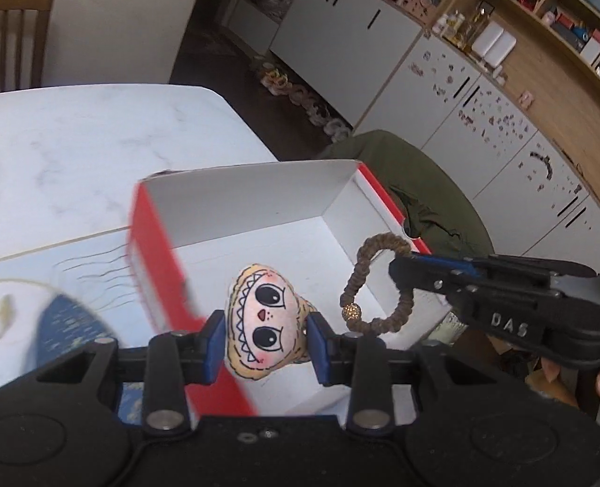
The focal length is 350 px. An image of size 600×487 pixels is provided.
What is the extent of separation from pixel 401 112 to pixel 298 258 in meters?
1.74

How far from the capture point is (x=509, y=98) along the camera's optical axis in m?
1.43

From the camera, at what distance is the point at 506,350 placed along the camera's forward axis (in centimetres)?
175.7

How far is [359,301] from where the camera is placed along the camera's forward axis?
0.43m

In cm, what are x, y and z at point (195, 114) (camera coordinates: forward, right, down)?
(51.3, -16.3, -20.4)

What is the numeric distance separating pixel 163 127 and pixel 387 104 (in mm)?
1744

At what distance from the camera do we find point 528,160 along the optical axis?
1441mm

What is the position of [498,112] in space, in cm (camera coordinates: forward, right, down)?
(148.2, 101.8, -65.2)

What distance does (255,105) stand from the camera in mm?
2152

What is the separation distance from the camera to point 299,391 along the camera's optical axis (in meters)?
0.32

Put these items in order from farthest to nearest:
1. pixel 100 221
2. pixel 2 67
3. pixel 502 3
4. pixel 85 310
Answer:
pixel 502 3
pixel 2 67
pixel 100 221
pixel 85 310

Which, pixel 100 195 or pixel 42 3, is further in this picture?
pixel 42 3

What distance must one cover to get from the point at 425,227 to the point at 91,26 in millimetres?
1190

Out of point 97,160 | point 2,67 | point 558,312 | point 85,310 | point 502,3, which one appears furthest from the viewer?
point 502,3

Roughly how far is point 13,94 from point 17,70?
61.3 centimetres

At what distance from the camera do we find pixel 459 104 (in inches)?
63.52

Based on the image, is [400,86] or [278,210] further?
[400,86]

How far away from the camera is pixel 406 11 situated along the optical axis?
66.02 inches

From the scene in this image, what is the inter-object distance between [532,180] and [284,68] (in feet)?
6.17

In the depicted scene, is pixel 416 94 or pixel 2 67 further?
pixel 416 94

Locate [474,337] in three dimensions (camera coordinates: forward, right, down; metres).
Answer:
(1.745, 0.982, 0.525)

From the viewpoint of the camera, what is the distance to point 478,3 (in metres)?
1.53

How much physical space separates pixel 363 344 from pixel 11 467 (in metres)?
0.09
